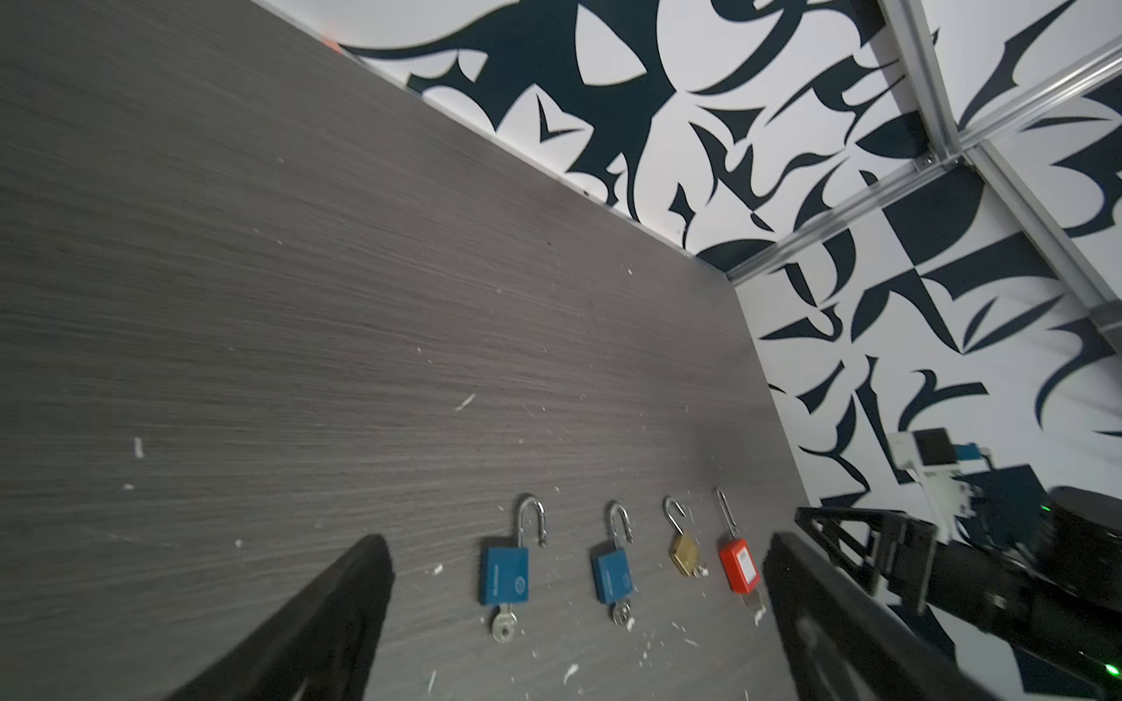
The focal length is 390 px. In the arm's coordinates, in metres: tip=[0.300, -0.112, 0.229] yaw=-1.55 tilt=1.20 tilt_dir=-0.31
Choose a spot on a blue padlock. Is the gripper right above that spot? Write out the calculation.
Blue padlock: pixel (504, 561)
Spot straight below the gripper: (332, 605)
Gap right in the image ≈ 0.106 m
Gap up in the image ≈ 0.028 m
Image right, in the arm's axes = (cos(yaw), sin(yaw)) = (cos(-1.55), sin(-1.55)) = (0.021, -1.000)
Image up, in the arm's axes = (-sin(yaw), cos(yaw)) = (1.000, 0.021)
Move = gap right · image right + gap up · image up = 0.106 · (0.021, -1.000) + 0.028 · (1.000, 0.021) = (0.030, -0.105) m
Target = tip + move = (0.300, -0.112) + (0.030, -0.105) = (0.330, -0.217) m
Distance to move = √(0.030² + (-0.105)²) = 0.109 m
Lined up (within 0.02 m)? 0.109 ≥ 0.02, so no
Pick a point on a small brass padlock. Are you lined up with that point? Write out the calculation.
Small brass padlock: pixel (684, 551)
Spot straight below the gripper: (332, 605)
Gap right in the image ≈ 0.337 m
Gap up in the image ≈ 0.053 m
Image right, in the arm's axes = (cos(yaw), sin(yaw)) = (cos(-1.55), sin(-1.55)) = (0.021, -1.000)
Image up, in the arm's axes = (-sin(yaw), cos(yaw)) = (1.000, 0.021)
Move = gap right · image right + gap up · image up = 0.337 · (0.021, -1.000) + 0.053 · (1.000, 0.021) = (0.060, -0.336) m
Target = tip + move = (0.300, -0.112) + (0.060, -0.336) = (0.360, -0.448) m
Distance to move = √(0.060² + (-0.336)²) = 0.341 m
Lined up (within 0.02 m)? 0.341 ≥ 0.02, so no
